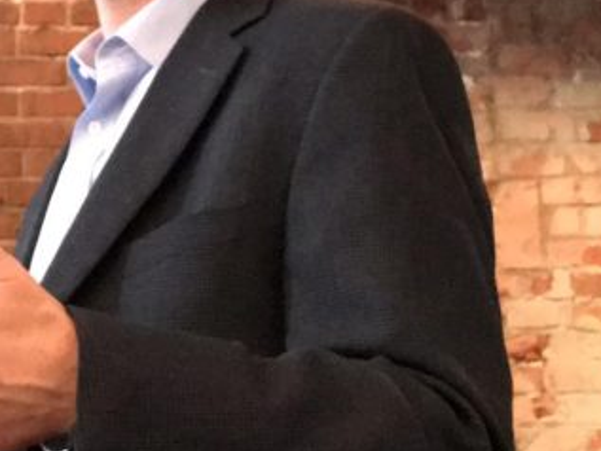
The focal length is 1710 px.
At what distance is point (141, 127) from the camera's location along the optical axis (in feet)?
4.09

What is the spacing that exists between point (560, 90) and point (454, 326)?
9.89 feet

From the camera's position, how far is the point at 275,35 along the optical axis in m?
1.27

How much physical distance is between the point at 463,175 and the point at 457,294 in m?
0.12

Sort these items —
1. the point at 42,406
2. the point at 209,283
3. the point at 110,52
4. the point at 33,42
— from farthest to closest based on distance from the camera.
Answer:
the point at 33,42
the point at 110,52
the point at 209,283
the point at 42,406

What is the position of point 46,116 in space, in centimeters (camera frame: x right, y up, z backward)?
(-58, 25, -390)

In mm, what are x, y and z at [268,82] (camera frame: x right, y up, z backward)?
(-23, 102, -1228)

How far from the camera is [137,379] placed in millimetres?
975

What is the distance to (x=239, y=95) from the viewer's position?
1235mm

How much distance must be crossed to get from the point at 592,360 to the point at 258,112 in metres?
2.86

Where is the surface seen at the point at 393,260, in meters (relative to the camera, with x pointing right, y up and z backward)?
(0.06, -0.02, -1.11)

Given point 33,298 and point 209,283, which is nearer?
point 33,298

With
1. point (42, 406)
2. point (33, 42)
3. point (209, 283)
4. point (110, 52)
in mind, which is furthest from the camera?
point (33, 42)

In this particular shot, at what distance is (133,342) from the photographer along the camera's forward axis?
986mm

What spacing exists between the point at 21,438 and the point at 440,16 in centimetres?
320

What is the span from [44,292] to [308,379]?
0.55 feet

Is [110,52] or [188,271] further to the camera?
[110,52]

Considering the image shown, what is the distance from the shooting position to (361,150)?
45.7 inches

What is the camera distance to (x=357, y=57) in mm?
1207

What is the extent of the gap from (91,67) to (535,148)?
2.62 metres

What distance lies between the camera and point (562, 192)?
4038 millimetres

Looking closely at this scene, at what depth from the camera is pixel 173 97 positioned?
4.13 feet
